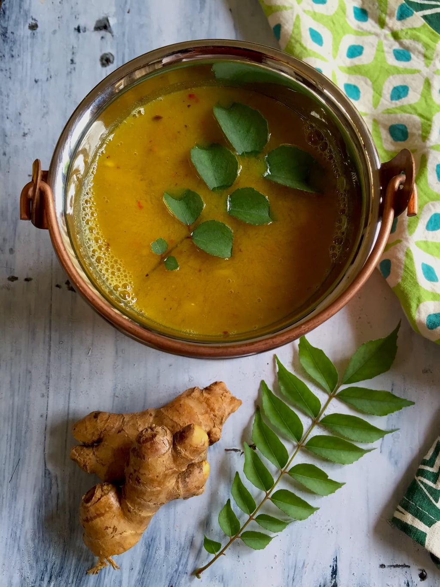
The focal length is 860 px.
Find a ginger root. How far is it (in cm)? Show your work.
Position in the image: (144, 465)
Endpoints: (83, 539), (220, 382)
Apparent size = sqrt((220 - 83)^2 + (539 - 382)^2) = 208 px
True size ≈ 10.7 cm
Distance from the camera = focal length * true size / apparent size = 860 * 10.7 / 208 = 44.2 cm
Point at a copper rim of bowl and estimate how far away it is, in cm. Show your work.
Position in the image: (273, 63)
Endpoints: (53, 163), (393, 216)
Apparent size = sqrt((393 - 53)^2 + (216 - 163)^2) = 344 px
True size ≈ 16.4 cm
Distance from the camera = focal length * true size / apparent size = 860 * 16.4 / 344 = 41.0 cm
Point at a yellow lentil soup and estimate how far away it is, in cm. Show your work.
Position in the image: (258, 252)
Endpoints: (84, 186), (347, 255)
Apparent size = sqrt((347 - 84)^2 + (255 - 186)^2) = 272 px
True size ≈ 13.4 cm
Distance from the camera = focal length * true size / apparent size = 860 * 13.4 / 272 = 42.4 cm
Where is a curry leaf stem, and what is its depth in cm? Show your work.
Position in the image: (270, 490)
Endpoints: (200, 577), (337, 387)
Apparent size = sqrt((337 - 200)^2 + (577 - 387)^2) = 234 px
True size ≈ 12.7 cm
Distance from the camera = focal length * true size / apparent size = 860 * 12.7 / 234 = 46.7 cm
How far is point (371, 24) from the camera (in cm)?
47.8
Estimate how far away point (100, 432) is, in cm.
45.1
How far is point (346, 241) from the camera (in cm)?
42.7
